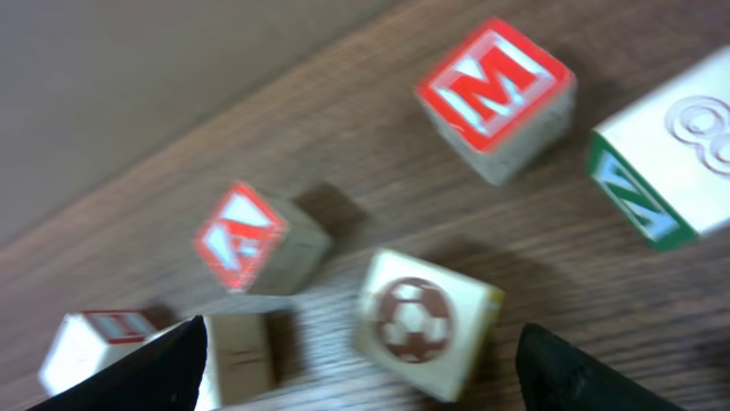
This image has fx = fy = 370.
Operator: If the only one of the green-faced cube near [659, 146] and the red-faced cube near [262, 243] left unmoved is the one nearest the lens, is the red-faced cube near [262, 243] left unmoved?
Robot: No.
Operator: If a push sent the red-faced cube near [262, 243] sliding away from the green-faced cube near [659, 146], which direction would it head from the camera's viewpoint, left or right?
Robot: Left.
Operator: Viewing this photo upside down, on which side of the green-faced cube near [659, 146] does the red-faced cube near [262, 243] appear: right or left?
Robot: Right.
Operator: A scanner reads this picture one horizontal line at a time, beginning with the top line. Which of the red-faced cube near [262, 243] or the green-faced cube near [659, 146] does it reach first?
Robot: The green-faced cube.
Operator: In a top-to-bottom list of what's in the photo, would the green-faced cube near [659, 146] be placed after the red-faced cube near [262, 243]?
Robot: No.
